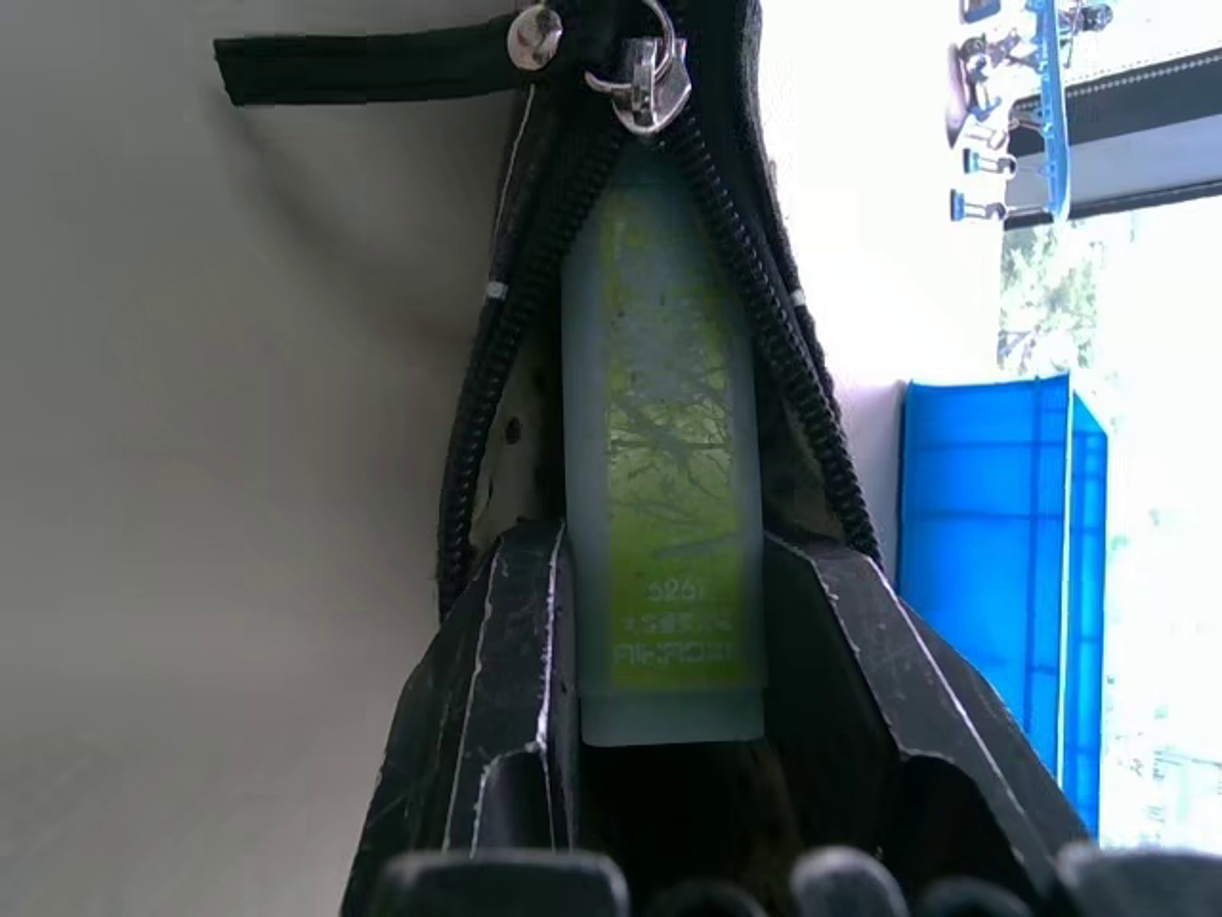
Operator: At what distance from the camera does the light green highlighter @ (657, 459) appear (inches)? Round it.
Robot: approx. 4 inches
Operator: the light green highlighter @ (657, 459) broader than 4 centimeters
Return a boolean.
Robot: false
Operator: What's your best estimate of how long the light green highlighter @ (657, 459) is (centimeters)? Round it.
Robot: approx. 7 centimeters
